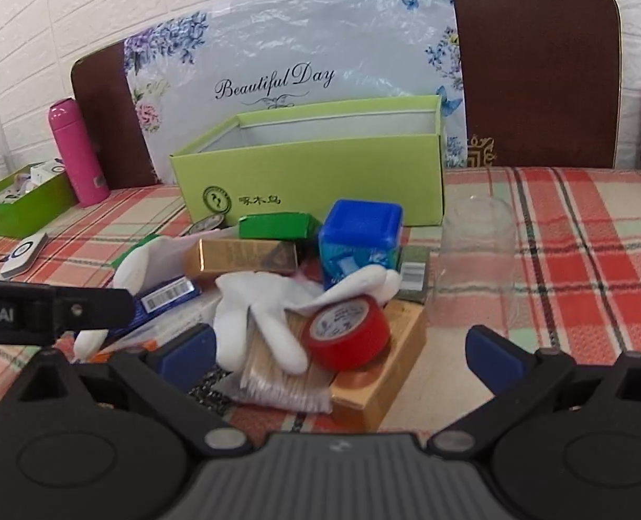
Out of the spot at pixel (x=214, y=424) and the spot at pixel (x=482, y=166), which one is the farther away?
The spot at pixel (x=482, y=166)
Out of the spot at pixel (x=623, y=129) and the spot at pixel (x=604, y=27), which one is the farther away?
The spot at pixel (x=623, y=129)
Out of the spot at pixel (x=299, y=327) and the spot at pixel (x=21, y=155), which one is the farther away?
The spot at pixel (x=21, y=155)
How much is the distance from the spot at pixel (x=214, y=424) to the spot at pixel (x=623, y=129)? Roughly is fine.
Approx. 565 mm
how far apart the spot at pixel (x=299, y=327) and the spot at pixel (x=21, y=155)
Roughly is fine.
Approx. 938 mm
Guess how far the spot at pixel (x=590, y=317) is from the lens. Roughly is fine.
Approx. 225 mm
